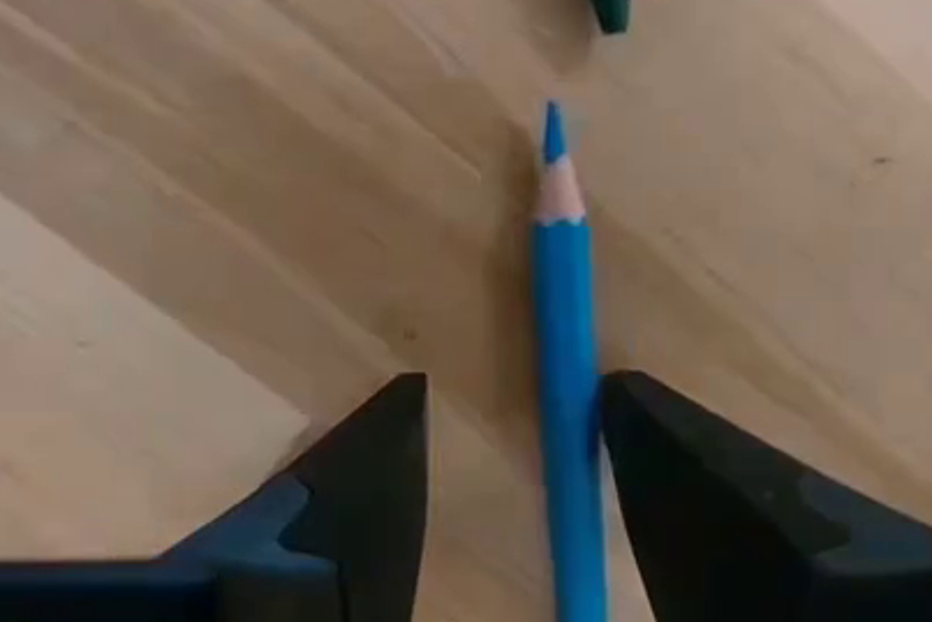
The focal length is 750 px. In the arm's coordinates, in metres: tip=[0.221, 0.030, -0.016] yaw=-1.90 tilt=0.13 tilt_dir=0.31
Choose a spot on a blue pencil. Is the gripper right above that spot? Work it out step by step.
Blue pencil: pixel (567, 389)
Going straight down, the gripper lands at: (529, 402)
Error right in the image: about 0.005 m
Error up in the image: about 0.005 m
Image right, in the arm's axes = (cos(yaw), sin(yaw)) = (cos(-1.90), sin(-1.90)) = (-0.323, -0.946)
Image up, in the arm's axes = (-sin(yaw), cos(yaw)) = (0.946, -0.323)
Move = error right * image right + error up * image up = 0.005 * (-0.323, -0.946) + 0.005 * (0.946, -0.323) = (0.003, -0.006) m
Target = tip + move = (0.221, 0.030) + (0.003, -0.006) = (0.224, 0.024) m
Distance to move = sqrt(0.003^2 + (-0.006)^2) = 0.007 m
Lined up (within 0.02 m)? 0.007 < 0.02, so yes
